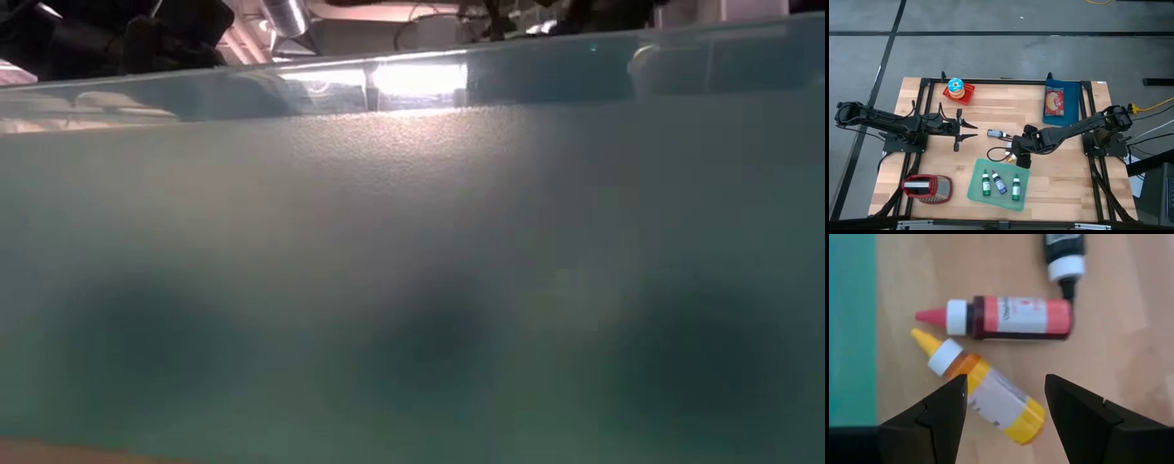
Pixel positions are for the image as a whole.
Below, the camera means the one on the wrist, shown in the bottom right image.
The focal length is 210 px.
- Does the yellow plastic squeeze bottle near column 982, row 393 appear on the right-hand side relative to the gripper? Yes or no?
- no
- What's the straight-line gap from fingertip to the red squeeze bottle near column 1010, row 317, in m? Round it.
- Around 0.06 m, I'd say.
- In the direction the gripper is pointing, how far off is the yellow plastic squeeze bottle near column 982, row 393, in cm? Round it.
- Looks like 3 cm.
